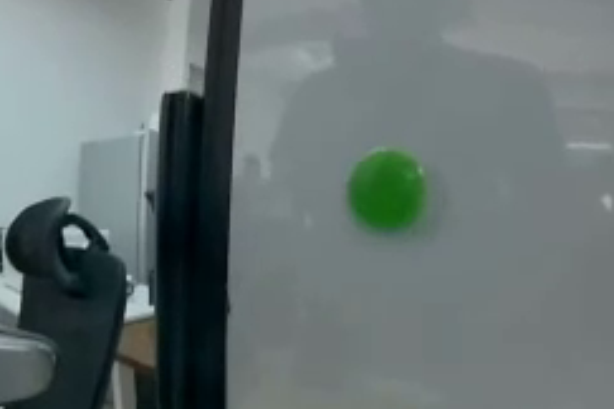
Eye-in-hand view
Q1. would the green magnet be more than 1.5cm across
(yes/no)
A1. yes

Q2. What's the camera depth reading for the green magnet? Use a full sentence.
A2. The camera's distance to the green magnet comes out to 13.8cm.

